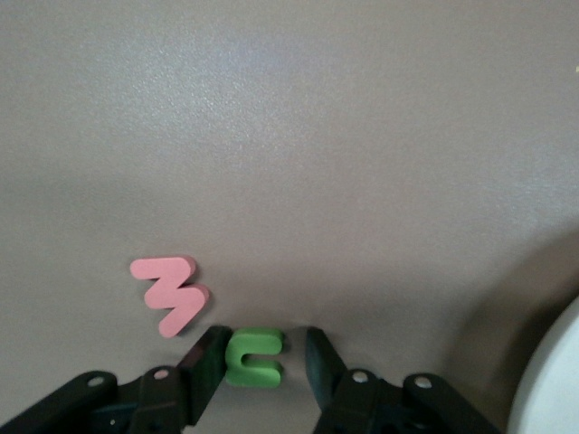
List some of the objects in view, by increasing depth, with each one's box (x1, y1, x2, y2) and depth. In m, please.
1. white round plate: [508, 298, 579, 434], 0.128 m
2. green foam letter: [225, 327, 283, 388], 0.147 m
3. pink foam letter: [130, 256, 209, 338], 0.149 m

